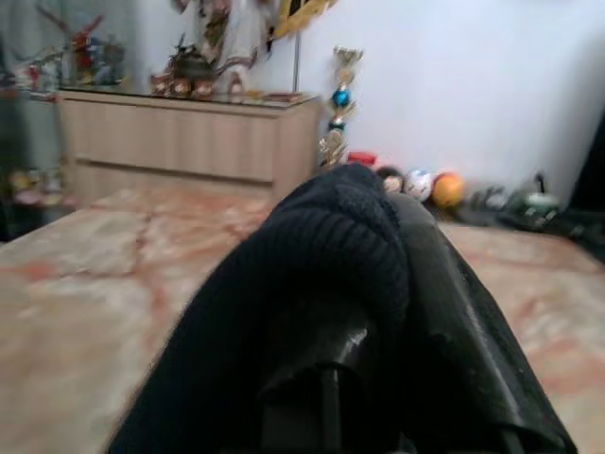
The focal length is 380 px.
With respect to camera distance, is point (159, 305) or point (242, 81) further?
point (242, 81)

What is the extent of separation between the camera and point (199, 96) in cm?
92.0

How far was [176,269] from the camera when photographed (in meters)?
0.467

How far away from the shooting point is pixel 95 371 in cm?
30.0

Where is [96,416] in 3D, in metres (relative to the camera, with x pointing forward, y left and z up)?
(0.260, 0.141, -0.133)

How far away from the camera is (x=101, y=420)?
258 millimetres

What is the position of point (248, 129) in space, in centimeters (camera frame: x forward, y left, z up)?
(86.6, 12.2, 21.1)

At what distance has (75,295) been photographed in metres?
0.398

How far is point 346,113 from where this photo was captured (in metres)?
1.343

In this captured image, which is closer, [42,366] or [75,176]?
[42,366]

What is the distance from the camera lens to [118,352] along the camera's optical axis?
1.054ft

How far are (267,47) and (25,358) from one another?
1.185 metres

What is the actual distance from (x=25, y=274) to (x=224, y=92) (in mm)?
731

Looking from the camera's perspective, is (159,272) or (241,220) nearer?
(159,272)

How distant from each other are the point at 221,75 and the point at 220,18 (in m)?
0.172

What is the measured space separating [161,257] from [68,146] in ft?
2.212

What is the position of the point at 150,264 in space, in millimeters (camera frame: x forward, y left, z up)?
(474, 188, -52)

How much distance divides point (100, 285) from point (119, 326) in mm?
90

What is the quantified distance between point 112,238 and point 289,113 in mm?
522

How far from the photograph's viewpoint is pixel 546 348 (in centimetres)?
36.6

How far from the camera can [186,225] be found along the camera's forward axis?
23.72 inches

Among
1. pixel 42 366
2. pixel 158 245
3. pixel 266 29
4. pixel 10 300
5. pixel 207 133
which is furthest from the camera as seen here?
pixel 266 29

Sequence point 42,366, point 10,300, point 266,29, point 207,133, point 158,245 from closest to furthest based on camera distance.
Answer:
point 42,366
point 10,300
point 158,245
point 207,133
point 266,29
